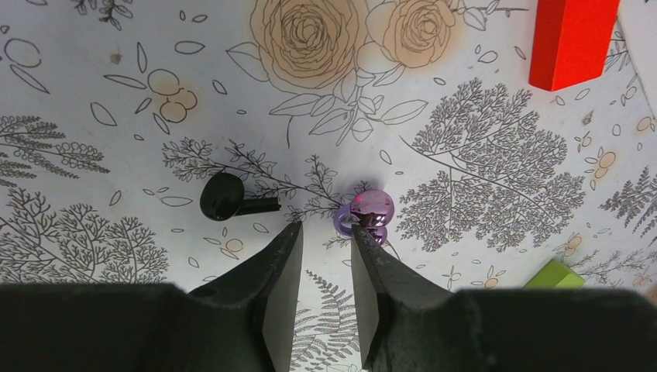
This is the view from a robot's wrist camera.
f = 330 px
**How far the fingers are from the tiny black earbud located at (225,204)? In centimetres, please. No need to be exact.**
around 5 centimeters

